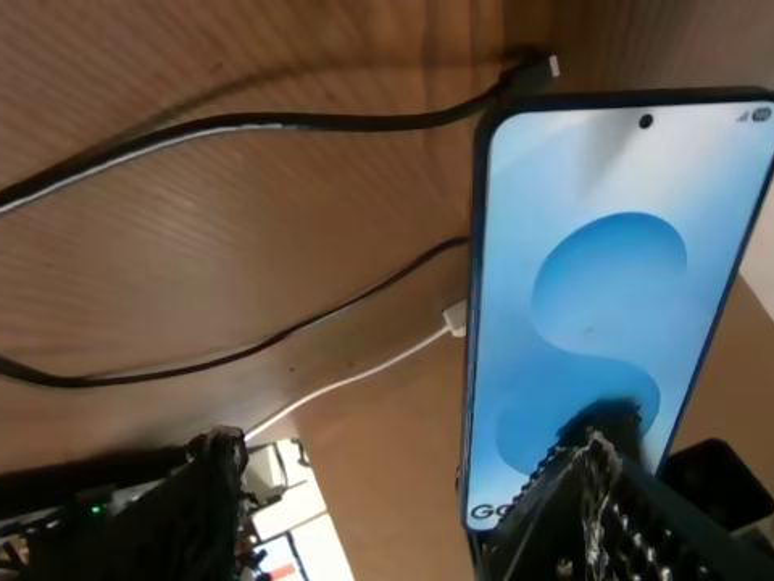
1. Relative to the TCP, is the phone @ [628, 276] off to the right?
Yes.
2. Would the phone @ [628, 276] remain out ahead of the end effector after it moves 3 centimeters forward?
Yes.
